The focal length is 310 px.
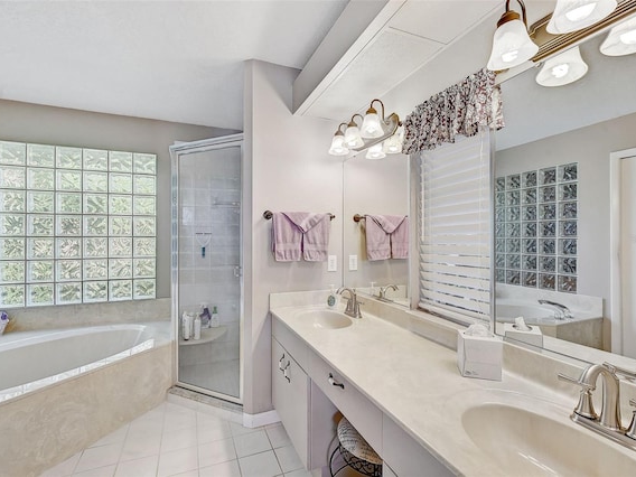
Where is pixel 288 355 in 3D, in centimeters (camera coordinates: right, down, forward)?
(-18, 69, 181)

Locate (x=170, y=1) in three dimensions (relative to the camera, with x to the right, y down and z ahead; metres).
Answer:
(-0.77, -1.23, 1.58)

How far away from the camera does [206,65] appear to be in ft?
7.14

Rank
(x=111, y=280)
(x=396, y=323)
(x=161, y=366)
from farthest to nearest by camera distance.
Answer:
(x=111, y=280) → (x=161, y=366) → (x=396, y=323)

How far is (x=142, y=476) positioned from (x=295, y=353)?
3.42ft

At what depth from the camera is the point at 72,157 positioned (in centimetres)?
282

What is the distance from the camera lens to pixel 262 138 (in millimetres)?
2126

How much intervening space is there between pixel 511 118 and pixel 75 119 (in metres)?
3.51

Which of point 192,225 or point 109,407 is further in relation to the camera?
point 192,225

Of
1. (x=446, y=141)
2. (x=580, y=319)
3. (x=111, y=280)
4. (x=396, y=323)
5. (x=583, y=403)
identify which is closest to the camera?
(x=583, y=403)

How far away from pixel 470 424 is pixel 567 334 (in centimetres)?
47

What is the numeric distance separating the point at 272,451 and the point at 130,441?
930 mm

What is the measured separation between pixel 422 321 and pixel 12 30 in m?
2.89

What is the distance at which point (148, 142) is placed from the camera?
3.09 m

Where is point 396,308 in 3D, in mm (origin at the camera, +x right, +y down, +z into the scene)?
(458, 407, 1791)

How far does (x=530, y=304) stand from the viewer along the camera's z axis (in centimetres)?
116

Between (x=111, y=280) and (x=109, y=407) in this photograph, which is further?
(x=111, y=280)

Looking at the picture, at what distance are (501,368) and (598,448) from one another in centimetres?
33

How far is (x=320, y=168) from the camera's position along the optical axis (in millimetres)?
2315

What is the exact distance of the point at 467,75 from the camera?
4.71 ft

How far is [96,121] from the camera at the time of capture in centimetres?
291

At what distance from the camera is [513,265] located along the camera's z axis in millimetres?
1217

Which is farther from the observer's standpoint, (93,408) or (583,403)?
(93,408)
